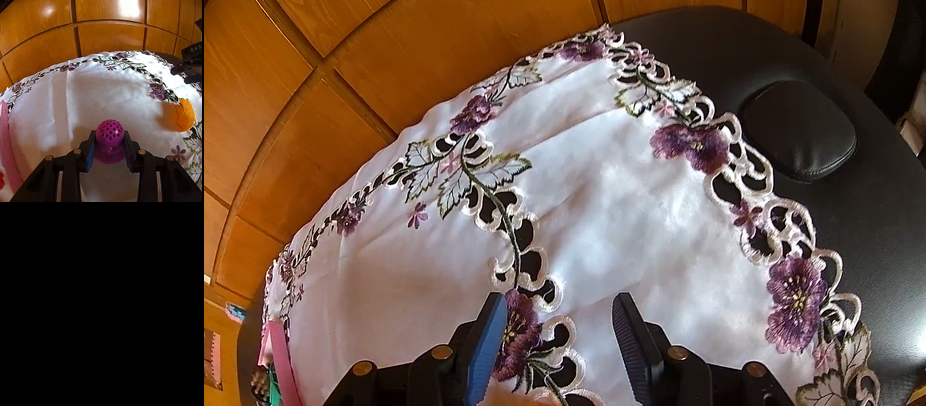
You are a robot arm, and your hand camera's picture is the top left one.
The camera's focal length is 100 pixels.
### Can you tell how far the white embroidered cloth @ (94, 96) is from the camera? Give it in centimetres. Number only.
18

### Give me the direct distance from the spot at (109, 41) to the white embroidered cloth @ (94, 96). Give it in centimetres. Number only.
36

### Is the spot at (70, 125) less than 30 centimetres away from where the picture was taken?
Yes.

